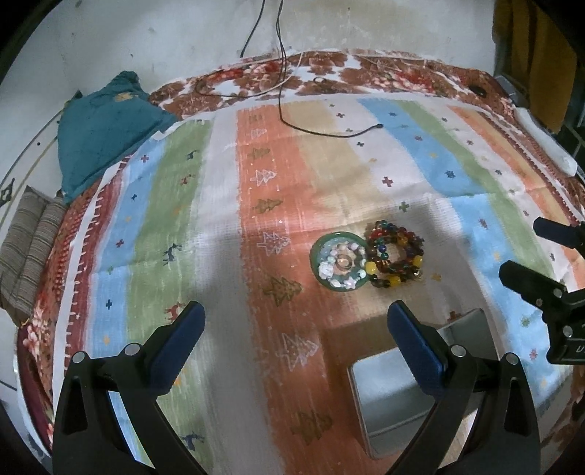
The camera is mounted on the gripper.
what's the gap in depth from the surface at (294, 143) to the surface at (234, 81)
A rough figure will do.
Answer:
8 inches.
Compute the depth of the surface at (213, 191) in camera coordinates. A rough figure will do.
Answer:
13 inches.
How far from the camera would you say the surface at (373, 103) is? A rough figure will do.
Answer:
19 inches.
If I'm looking through this camera, how far away is the surface at (338, 211)? A rough figure will do.
Answer:
12 inches.
whats closer to the camera the surface at (192, 285) or the surface at (366, 223)
Answer:
The surface at (192, 285).
